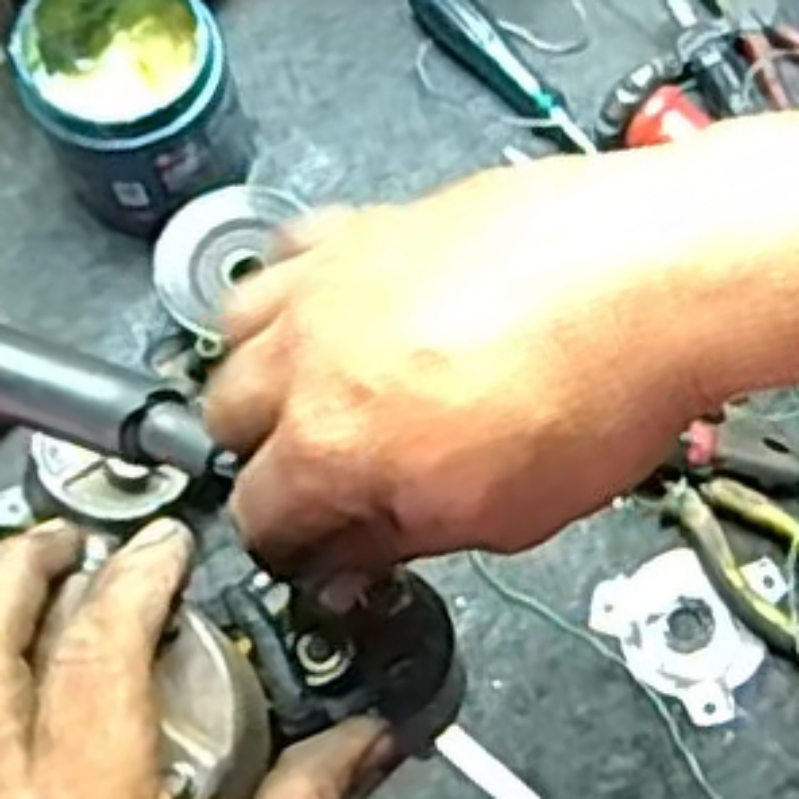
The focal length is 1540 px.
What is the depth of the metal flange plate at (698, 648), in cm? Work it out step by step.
Endpoints: (590, 595), (780, 595)
Physical span ≈ 9.0 cm
Span in pixels = 780 − 590 = 190 px
Distance from the camera = focal length × physical span ÷ span in pixels = 1540 × 9.0 ÷ 190 = 72.9 cm
